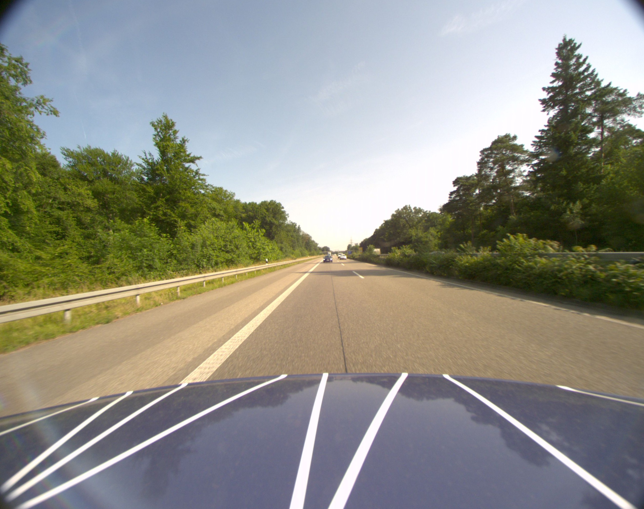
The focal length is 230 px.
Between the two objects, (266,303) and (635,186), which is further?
(635,186)

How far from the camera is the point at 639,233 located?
23.2 m

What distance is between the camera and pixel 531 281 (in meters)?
7.89

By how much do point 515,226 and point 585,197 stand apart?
28.1 feet

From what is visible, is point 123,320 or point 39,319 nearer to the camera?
point 39,319

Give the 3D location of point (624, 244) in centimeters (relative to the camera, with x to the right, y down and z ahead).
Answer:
(3254, -108, 2462)

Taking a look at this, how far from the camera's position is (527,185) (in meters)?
41.0

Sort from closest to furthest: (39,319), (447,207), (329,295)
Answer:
(39,319)
(329,295)
(447,207)

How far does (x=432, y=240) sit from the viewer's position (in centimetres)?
7274

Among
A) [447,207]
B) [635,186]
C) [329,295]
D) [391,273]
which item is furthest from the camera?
[447,207]

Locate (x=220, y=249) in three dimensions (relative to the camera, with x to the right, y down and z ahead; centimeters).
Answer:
(-883, -43, 2048)

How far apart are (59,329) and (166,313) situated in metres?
2.25

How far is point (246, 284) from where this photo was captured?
1395cm

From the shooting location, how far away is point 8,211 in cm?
1695

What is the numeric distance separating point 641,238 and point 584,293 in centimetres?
3459

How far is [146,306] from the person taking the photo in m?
7.57

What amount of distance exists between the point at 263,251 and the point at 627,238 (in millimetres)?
39255

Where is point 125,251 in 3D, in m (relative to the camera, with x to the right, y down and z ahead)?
(-10.36, -0.16, 12.55)

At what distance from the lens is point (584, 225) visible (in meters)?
29.1

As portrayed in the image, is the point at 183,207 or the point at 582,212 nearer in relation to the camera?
the point at 183,207

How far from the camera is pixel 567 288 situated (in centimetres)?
663

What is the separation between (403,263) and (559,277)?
1422 cm

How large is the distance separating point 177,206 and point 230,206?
1441 inches
